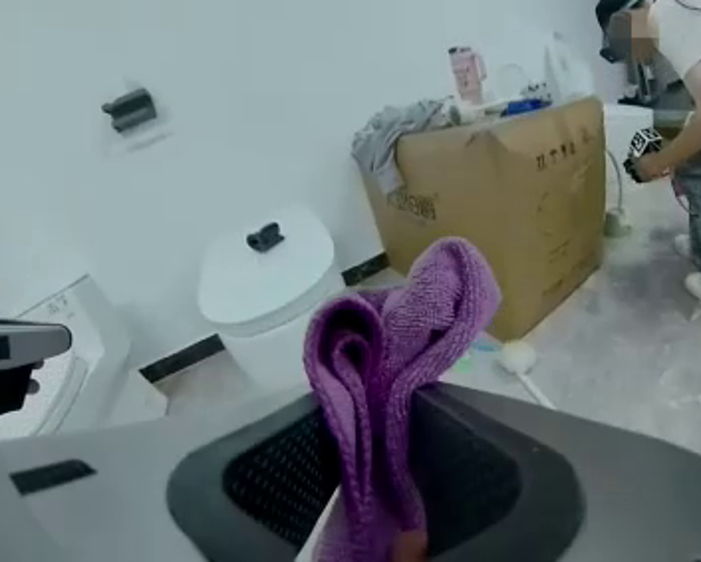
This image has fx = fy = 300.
Input: How far is the spot at pixel 233,225 from me, looking through this camera in feet? Just the number.
Output: 4.0
Input: How far is the spot at pixel 304,185 from me, looking through this camera in feet? Just the number.
Output: 4.1
Input: How far is the spot at pixel 171,368 from me, looking through this camera in feet? Just the number.
Output: 4.4
Input: How far is the spot at pixel 209,332 from me, looking through this camera in feet? Just the number.
Output: 4.4
